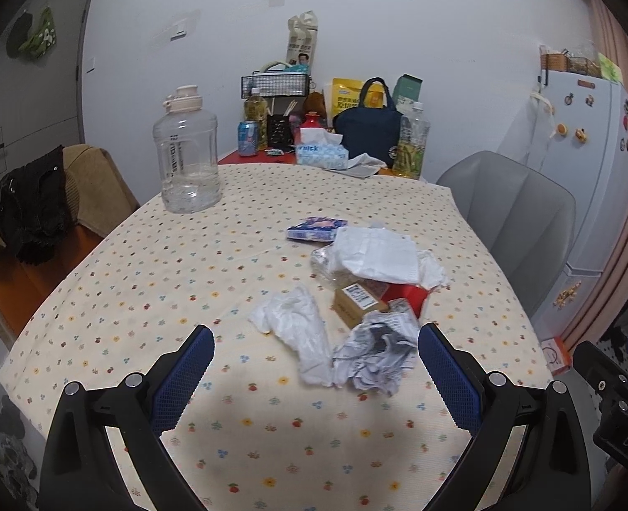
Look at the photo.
Operator: Quick one: depth of the point at (229, 127)?
A) 47 cm B) 103 cm
Robot: B) 103 cm
Operator: distance the point at (185, 55) and the point at (489, 142)
A) 33 cm B) 15 cm C) 152 cm D) 71 cm
Robot: C) 152 cm
Operator: Given the point at (471, 197) and the point at (489, 142), return the one farther from the camera.
A) the point at (489, 142) B) the point at (471, 197)
Robot: A) the point at (489, 142)
